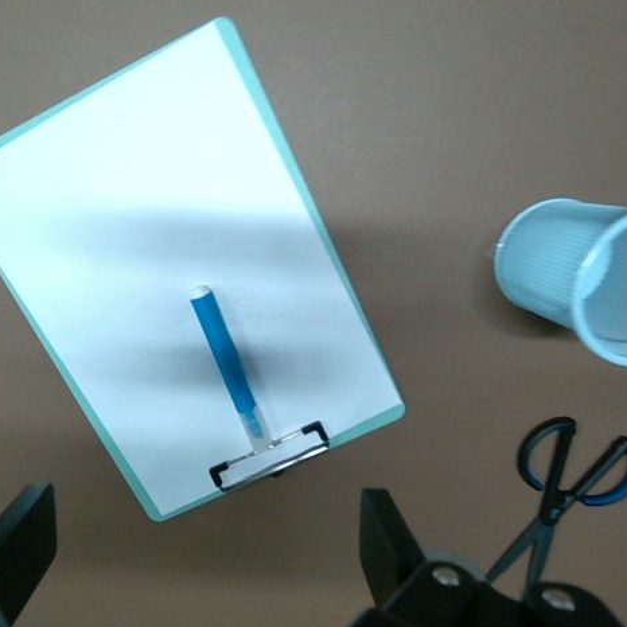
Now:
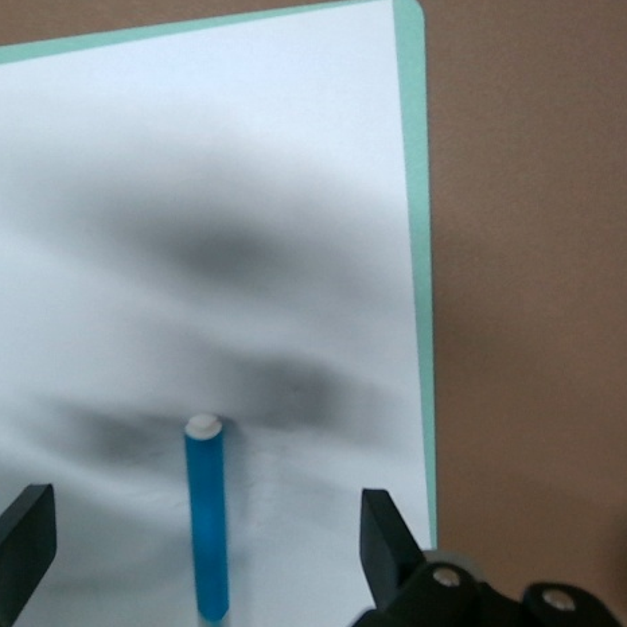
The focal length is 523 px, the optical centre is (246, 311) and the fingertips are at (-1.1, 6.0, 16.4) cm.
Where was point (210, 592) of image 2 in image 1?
[238, 391]
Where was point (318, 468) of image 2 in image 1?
[277, 301]
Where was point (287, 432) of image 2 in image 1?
[250, 284]
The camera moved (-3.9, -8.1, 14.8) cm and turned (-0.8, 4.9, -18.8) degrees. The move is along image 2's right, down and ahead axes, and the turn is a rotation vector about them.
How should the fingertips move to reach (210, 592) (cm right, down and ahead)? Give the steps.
Match in image 1: (238, 391)
Lens distortion: small
Without the rotation = (238, 391) rotated by (0.8, -4.9, 18.8) degrees = (170, 370)
Parallax in y = 370 - 592 = -222 px
Pixels from centre = 370 - 311 = 59 px
Depth = (focal length * move down - pixels from centre * move ahead) / parallax = (523 * (-8.1) - 59 * 14.8) / (-222) = (-4236.3 - 873.2) / (-222) = -5109.5 / (-222) = 23.0 cm
Right of the camera = (x - centre x) * depth / focal length = (210 - 246) * 23.0 / 523 = -1.6 cm
Down from the camera = (y - centre y) * depth / focal length = (592 - 311) * 23.0 / 523 = 12.4 cm
From the fingertips = (right, down, depth) - fingertips = (-1.6, 12.4, 23.0) - (-1.1, 6.0, 16.4) = (-0.5, 6.4, 6.6) cm
Between the fingers? no
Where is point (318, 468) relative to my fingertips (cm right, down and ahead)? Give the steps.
Match in image 1: (277, 301)
Lens distortion: small
Without the rotation = (277, 301) rotated by (0.8, -4.9, 18.8) degrees = (236, 297)
Parallax in y = 297 - 468 = -171 px
Pixels from centre = 297 - 311 = -14 px
Depth = (focal length * move down - pixels from centre * move ahead) / parallax = (523 * (-8.1) - (-14) * 14.8) / (-171) = (-4236.3 - (-207.2)) / (-171) = -4029.1 / (-171) = 23.6 cm
Right of the camera = (x - centre x) * depth / focal length = (318 - 246) * 23.6 / 523 = 3.2 cm
Down from the camera = (y - centre y) * depth / focal length = (468 - 311) * 23.6 / 523 = 7.1 cm
From the fingertips = (right, down, depth) - fingertips = (3.2, 7.1, 23.6) - (-1.1, 6.0, 16.4) = (4.3, 1.1, 7.2) cm
Between the fingers? no
